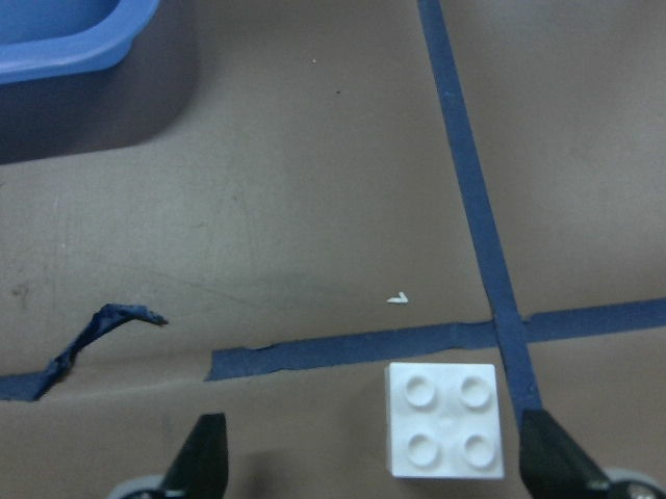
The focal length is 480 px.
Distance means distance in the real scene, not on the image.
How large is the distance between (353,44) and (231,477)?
17.7cm

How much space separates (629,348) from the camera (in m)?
0.167

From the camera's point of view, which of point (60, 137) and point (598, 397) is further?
point (60, 137)

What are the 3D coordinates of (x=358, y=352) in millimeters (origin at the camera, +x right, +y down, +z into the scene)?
(8, 36, 167)

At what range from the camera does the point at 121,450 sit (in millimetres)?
157

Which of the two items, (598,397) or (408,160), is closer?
(598,397)

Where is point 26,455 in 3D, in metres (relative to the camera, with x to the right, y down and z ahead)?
(-0.101, 0.067, 0.156)

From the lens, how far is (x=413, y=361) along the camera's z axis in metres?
0.166

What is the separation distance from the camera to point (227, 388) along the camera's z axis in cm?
16.3

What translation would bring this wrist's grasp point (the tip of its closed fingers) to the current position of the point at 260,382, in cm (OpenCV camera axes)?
(-3.7, -1.3, 0.4)

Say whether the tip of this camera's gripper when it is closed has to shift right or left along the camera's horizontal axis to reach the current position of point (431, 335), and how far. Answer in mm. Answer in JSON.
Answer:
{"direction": "right", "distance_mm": 22}

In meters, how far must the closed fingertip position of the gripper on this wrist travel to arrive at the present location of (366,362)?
0.020

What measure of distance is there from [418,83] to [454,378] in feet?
0.408

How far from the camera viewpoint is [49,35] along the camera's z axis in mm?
211

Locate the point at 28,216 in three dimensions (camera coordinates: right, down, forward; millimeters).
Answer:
(-117, -13, 184)

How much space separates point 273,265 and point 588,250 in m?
0.117

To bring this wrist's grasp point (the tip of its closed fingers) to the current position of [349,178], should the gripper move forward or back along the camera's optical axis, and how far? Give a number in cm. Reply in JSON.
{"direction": "forward", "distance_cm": 2.9}

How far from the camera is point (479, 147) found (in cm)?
19.4

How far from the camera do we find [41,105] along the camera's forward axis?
0.654 feet

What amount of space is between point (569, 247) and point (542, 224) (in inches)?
0.51

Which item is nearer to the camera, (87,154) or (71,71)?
(71,71)

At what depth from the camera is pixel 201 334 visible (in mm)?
169

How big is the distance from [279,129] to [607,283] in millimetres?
138

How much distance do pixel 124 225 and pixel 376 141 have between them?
0.337ft

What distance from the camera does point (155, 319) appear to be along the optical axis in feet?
0.561
